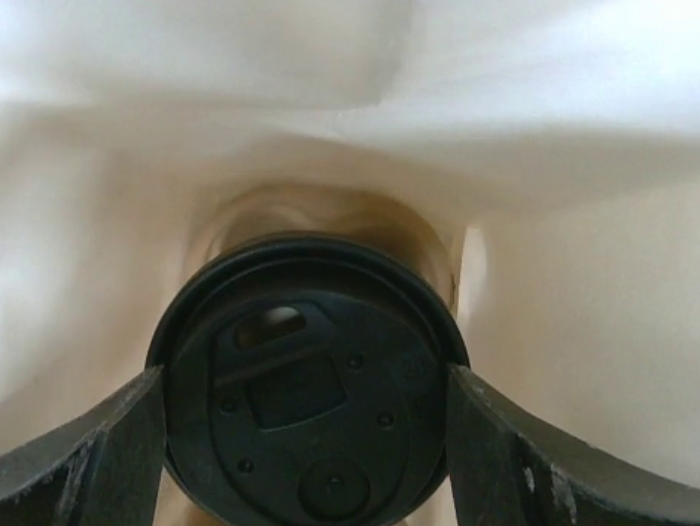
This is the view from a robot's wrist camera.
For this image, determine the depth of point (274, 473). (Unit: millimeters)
145 millimeters, roughly.
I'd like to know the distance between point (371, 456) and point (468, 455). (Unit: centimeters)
approx 3.6 centimeters
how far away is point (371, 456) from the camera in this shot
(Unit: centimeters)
Depth: 14.5 centimeters.
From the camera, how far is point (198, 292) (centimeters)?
Roughly 13.8 centimeters from the viewpoint.
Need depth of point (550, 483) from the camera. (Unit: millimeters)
78 millimeters, roughly.
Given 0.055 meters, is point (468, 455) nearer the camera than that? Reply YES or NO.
NO.
